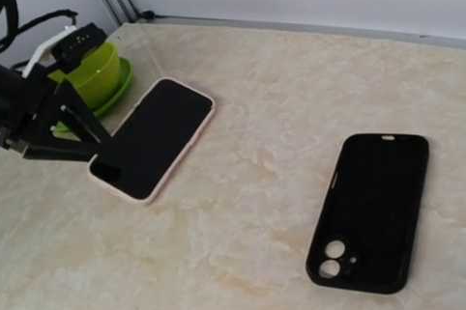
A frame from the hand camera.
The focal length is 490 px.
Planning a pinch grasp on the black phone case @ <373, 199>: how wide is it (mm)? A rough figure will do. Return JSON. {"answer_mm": 78}
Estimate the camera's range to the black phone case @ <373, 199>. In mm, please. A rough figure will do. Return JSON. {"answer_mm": 393}
